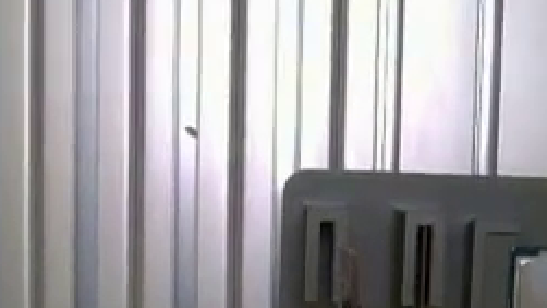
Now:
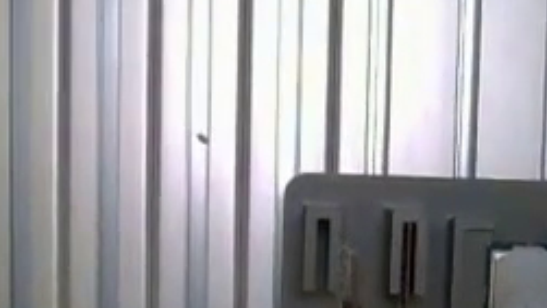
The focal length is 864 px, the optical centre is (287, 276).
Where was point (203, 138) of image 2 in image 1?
[192, 131]
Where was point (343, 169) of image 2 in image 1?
[348, 165]
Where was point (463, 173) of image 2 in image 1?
[482, 170]
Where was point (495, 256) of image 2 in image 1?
[520, 263]
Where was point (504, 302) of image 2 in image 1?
out of view
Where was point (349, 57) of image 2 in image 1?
[356, 40]
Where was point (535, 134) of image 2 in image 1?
out of view
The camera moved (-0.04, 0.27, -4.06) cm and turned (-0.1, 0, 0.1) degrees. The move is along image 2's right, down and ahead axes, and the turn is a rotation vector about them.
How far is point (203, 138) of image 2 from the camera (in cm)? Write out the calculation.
Same point in image 1: (192, 131)
Lens distortion: small
With the camera's turn undone = (192, 131) rotated by (0.1, 0, -0.1) degrees = (192, 130)
Disparity in x = 192 - 203 = -11 px
Pixels from centre = 192 - 287 = -95 px
Depth = (focal length * move right - pixels from centre * move ahead) / disparity = (864 * (-0.04) - (-95) * (-4.06)) / (-11) = (-34.56 - 385.7) / (-11) = -420.26 / (-11) = 38.2 cm
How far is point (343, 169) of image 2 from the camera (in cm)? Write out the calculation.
Same point in image 1: (348, 165)
Lens distortion: small
With the camera's turn undone = (348, 165) rotated by (0.1, 0, -0.1) degrees = (348, 163)
Disparity in y = 163 - 169 = -6 px, too small to triangulate
Estimated depth: about 37.9 cm
